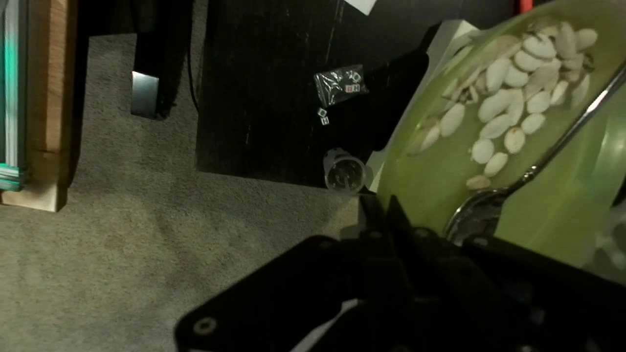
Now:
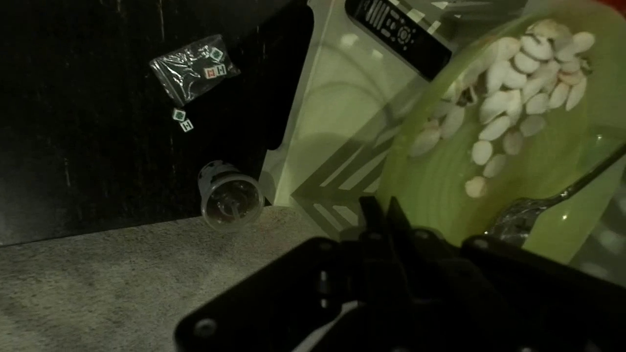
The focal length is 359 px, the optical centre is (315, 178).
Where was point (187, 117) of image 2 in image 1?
[326, 115]
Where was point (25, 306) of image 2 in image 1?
[173, 230]
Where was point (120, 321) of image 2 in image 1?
[226, 264]
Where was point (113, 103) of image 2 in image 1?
[285, 97]
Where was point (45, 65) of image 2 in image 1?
[257, 68]
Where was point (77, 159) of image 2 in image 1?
[256, 127]
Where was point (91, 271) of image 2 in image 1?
[220, 218]
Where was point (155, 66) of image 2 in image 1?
[316, 78]
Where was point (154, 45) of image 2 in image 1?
[319, 65]
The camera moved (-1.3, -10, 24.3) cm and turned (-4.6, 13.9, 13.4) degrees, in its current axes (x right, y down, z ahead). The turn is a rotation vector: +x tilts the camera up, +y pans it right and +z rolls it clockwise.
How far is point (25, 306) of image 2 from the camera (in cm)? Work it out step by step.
Same point in image 1: (173, 230)
Lens distortion: small
With the camera's turn undone = (173, 230) rotated by (4.6, -13.9, -13.4) degrees = (78, 252)
Disparity in y = 252 - 306 = -54 px
Pixels from centre = 252 - 178 = 74 px
Depth = (focal length · move down - pixels from centre · move ahead) / disparity = (359 · (-10) - 74 · 24.3) / (-54) = (-3590 - 1798.2) / (-54) = -5388.2 / (-54) = 99.8 cm
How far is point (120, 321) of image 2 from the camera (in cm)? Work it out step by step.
Same point in image 1: (226, 264)
Lens distortion: small
With the camera's turn undone = (226, 264) rotated by (4.6, -13.9, -13.4) degrees = (151, 270)
Disparity in y = 270 - 321 = -51 px
Pixels from centre = 270 - 178 = 92 px
Depth = (focal length · move down - pixels from centre · move ahead) / disparity = (359 · (-10) - 92 · 24.3) / (-51) = (-3590 - 2235.6) / (-51) = -5825.6 / (-51) = 114.2 cm
